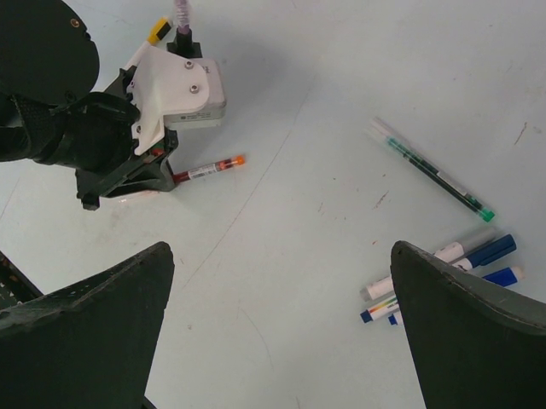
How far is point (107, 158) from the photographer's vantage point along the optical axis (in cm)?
27.2

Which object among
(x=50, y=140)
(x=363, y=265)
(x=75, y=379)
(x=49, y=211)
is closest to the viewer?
(x=75, y=379)

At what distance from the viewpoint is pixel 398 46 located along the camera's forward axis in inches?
15.01

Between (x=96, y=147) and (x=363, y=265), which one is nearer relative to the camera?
(x=96, y=147)

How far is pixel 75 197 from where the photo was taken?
41.6cm

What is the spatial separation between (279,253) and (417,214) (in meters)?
0.130

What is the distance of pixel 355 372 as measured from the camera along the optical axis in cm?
29.9

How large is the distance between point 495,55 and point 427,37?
0.068m

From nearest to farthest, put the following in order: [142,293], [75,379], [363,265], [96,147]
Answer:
1. [75,379]
2. [142,293]
3. [96,147]
4. [363,265]

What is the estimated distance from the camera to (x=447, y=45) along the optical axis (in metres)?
0.369

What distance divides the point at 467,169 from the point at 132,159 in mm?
284

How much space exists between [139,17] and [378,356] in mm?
487

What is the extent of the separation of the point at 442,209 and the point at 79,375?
309 mm

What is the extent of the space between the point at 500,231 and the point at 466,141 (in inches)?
3.48

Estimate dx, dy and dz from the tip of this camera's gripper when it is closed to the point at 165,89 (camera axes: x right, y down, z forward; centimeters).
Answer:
(-7.1, -9.0, 8.3)

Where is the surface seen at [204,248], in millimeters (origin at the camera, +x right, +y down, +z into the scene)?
(-67, 43, 362)

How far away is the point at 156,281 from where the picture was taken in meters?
0.132

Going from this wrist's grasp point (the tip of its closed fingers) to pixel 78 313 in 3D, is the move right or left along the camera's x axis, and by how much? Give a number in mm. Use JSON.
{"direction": "left", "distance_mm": 47}

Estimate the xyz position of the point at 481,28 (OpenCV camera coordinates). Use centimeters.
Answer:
(21.3, -18.0, 36.6)

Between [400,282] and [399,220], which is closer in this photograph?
[400,282]

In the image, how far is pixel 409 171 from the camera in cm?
33.9

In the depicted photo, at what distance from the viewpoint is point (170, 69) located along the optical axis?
0.236m

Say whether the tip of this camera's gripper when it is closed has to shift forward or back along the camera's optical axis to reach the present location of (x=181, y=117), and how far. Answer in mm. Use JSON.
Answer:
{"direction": "forward", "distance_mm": 91}

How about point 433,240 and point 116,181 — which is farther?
point 433,240

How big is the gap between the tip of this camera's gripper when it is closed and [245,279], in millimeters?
203

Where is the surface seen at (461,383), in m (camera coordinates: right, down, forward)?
(0.046, 0.044, 0.088)

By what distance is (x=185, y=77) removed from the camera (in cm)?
23.6
